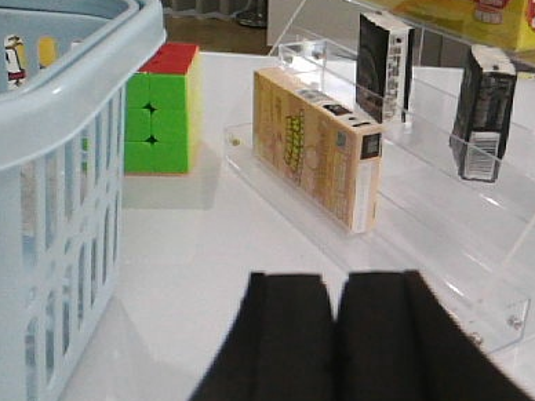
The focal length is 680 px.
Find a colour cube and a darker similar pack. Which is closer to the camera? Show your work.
Colour cube: at (162, 109), depth ~ 55.1 cm
Darker similar pack: at (486, 115), depth ~ 40.9 cm
Compare the depths: 40.9 < 55.1
Closer: darker similar pack
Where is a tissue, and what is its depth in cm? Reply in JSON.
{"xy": [386, 68], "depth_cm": 49.1}
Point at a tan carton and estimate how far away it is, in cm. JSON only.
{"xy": [316, 149], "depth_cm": 50.9}
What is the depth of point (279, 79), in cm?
55.9
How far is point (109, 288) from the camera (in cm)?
40.1
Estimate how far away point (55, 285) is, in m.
0.302
